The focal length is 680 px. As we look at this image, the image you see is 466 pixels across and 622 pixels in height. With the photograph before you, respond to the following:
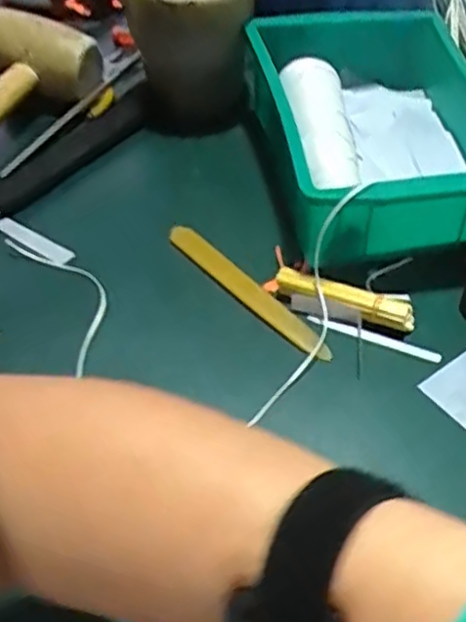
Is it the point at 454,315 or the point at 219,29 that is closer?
the point at 454,315

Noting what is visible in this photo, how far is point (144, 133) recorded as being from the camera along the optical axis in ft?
2.048

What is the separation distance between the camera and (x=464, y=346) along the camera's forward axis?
0.466 metres

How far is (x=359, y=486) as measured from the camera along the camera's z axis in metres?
0.187

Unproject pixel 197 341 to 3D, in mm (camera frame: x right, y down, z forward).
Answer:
(-26, 25, 539)

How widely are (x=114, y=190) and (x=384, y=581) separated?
47.5cm

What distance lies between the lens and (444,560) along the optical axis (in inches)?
6.01

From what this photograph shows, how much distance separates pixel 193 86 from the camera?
617mm

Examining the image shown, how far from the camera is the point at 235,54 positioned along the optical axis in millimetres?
613

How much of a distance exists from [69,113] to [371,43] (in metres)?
0.265

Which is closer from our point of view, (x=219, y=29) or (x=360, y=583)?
(x=360, y=583)

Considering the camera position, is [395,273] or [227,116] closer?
[395,273]

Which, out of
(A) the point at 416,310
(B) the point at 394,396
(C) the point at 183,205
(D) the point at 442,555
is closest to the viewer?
(D) the point at 442,555

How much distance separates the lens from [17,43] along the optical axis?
0.577 metres

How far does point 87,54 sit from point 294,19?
0.568ft

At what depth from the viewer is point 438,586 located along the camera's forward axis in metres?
0.148

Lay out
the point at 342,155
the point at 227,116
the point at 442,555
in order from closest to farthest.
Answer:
the point at 442,555, the point at 342,155, the point at 227,116

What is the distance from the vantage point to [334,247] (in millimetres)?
498

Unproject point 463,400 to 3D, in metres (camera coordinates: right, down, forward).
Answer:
(0.152, 0.058, 0.432)

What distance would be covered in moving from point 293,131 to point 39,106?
0.223 m

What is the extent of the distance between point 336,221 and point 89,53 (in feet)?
0.926

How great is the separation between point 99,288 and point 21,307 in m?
0.062

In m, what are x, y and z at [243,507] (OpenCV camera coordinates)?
(0.003, 0.055, 0.187)
